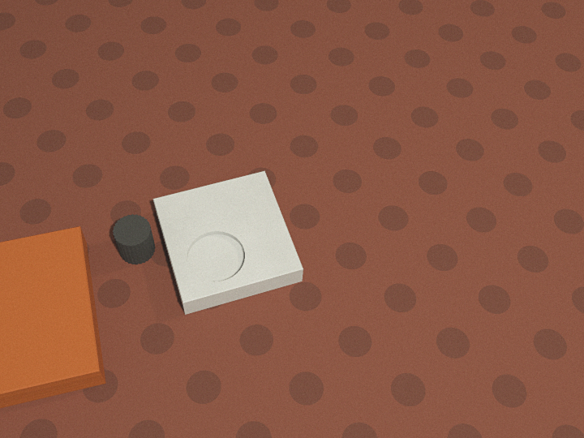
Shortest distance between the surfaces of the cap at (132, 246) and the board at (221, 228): 6 mm
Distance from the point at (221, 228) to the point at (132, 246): 55 mm
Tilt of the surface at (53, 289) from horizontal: 0 deg
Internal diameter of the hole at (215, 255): 36 mm
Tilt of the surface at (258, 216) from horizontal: 0 deg
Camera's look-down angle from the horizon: 57 deg
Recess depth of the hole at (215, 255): 4 mm
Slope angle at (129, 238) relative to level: 0 deg
